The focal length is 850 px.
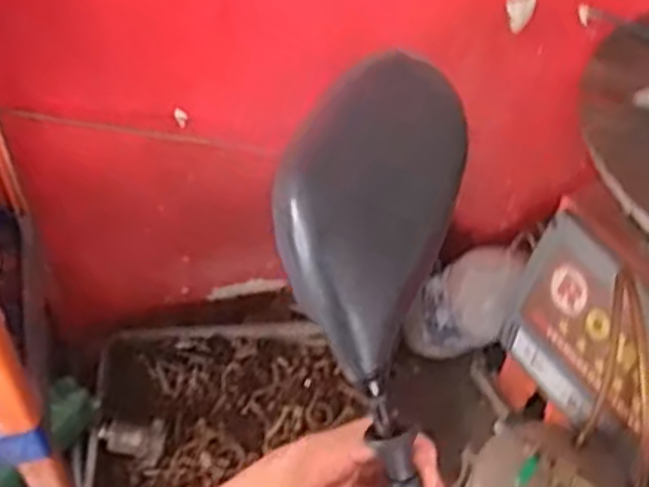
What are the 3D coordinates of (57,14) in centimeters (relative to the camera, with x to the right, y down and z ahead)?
(-33.4, -28.9, 109.2)

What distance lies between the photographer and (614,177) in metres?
0.913

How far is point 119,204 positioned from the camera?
137.0cm

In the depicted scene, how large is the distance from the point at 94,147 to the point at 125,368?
1.350 feet

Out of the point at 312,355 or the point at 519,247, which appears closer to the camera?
the point at 519,247

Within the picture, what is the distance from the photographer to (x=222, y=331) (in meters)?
1.576

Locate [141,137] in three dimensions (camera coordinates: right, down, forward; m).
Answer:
(-0.269, -0.158, 1.280)

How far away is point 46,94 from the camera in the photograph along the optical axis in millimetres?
1164

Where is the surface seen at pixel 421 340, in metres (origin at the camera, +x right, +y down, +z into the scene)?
(0.177, 0.177, 1.531)

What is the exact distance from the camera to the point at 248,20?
120.9 centimetres

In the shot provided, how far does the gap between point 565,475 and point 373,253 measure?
2.530 ft

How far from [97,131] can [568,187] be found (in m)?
0.797

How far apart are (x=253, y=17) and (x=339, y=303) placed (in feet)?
2.928

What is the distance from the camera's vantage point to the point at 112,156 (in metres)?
1.293

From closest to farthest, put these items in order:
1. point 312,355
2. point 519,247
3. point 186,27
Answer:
point 186,27
point 519,247
point 312,355

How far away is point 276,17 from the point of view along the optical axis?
1.225 metres

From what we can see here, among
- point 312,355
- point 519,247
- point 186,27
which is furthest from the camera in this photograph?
point 312,355

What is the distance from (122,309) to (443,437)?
2.009ft

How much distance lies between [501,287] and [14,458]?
754 millimetres

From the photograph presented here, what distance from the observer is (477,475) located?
3.674 ft

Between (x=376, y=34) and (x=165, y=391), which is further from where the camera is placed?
(x=165, y=391)

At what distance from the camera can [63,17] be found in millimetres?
1097
